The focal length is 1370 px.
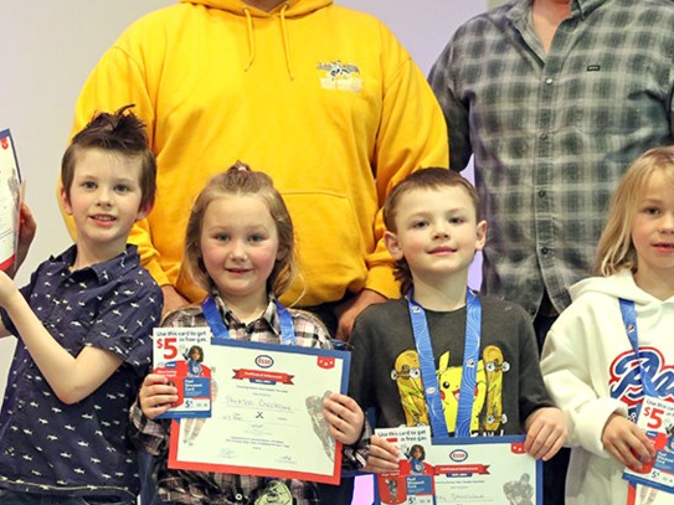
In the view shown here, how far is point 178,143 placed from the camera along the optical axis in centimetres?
296

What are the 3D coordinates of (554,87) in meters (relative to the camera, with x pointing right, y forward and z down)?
(0.49, 3.13, -0.37)

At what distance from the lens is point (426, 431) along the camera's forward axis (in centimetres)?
261

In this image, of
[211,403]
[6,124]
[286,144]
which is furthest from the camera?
[6,124]

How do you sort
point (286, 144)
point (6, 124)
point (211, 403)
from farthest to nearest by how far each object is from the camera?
point (6, 124), point (286, 144), point (211, 403)

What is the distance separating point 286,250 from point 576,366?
65cm

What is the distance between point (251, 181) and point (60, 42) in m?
1.32

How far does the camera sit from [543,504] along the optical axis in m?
2.96

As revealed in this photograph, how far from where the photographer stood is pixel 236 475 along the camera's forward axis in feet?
8.42

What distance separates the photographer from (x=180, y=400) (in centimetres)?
249

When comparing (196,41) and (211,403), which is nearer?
(211,403)

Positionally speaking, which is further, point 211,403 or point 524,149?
point 524,149

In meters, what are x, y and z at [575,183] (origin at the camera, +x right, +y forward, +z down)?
(0.53, 3.09, -0.16)

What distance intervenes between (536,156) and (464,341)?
2.04 feet

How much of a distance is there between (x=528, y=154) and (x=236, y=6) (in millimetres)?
742

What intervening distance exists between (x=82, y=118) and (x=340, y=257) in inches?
24.9

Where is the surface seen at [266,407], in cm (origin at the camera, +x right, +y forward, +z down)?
(-13, 252, 29)

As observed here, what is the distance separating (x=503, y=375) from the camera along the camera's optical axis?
2.71 meters

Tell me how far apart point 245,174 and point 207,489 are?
0.61 meters

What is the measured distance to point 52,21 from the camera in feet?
12.2

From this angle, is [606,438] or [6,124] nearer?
[606,438]

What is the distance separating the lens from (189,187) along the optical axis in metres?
2.94

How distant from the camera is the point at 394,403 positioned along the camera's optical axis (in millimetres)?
2691
